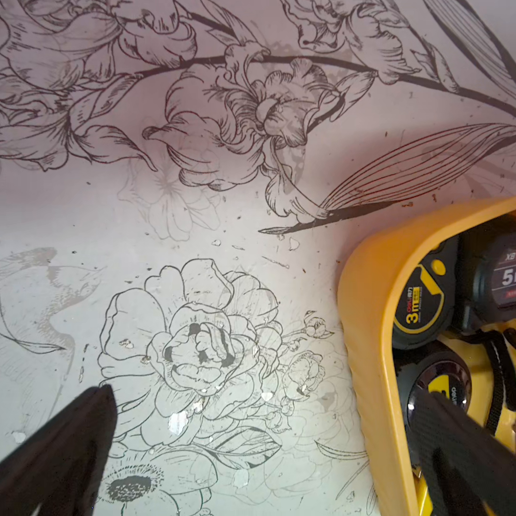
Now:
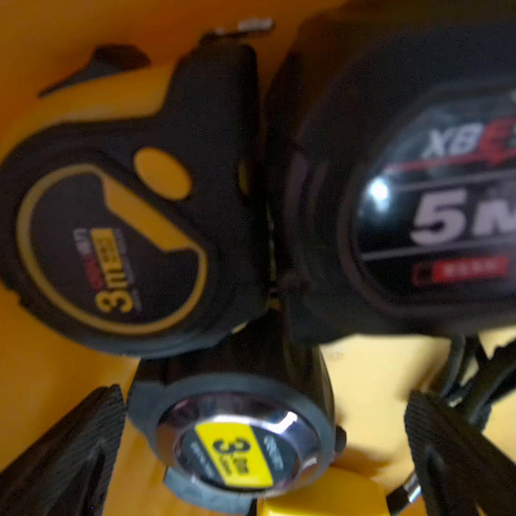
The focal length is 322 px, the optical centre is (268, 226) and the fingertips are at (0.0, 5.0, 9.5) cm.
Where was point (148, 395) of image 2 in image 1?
[411, 369]
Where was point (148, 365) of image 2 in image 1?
[406, 355]
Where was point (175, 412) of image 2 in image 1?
[422, 375]
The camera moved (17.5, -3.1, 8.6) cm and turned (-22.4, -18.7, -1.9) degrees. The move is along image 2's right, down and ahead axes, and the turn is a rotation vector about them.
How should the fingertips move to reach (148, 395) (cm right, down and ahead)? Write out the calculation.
Match in image 1: (411, 369)
Lens distortion: small
Corrected for the turn = (411, 369) rotated by (22.4, 18.7, 1.9) degrees = (536, 256)
Disparity in x = 536 - 148 = 388 px
Pixels from centre = 536 - 268 = 268 px
Depth = (focal length × move right - pixels from centre × move ahead) / disparity = (322 × 17.5 - 268 × 8.6) / 388 = (5635 - 2304.8) / 388 = 3330.2 / 388 = 8.6 cm
Right of the camera ≈ -3.2 cm
Down from the camera ≈ 4.3 cm
Offset = (right, down, depth) - fingertips = (-3.2, 4.3, 8.6) - (0.0, 5.0, 9.5) = (-3.2, -0.7, -0.9) cm
If I closed now, would that point be between the fingertips? maybe
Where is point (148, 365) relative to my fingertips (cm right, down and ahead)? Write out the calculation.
Match in image 1: (406, 355)
Lens distortion: small
Corrected for the turn = (406, 355) rotated by (22.4, 18.7, 1.9) degrees = (533, 241)
Disparity in x = 533 - 148 = 385 px
Pixels from centre = 533 - 268 = 265 px
Depth = (focal length × move right - pixels from centre × move ahead) / disparity = (322 × 17.5 - 265 × 8.6) / 385 = (5635 - 2279) / 385 = 3356 / 385 = 8.7 cm
Right of the camera ≈ -3.3 cm
Down from the camera ≈ 3.5 cm
Offset = (right, down, depth) - fingertips = (-3.3, 3.5, 8.7) - (0.0, 5.0, 9.5) = (-3.3, -1.5, -0.8) cm
If I closed now, would that point be between the fingertips? maybe
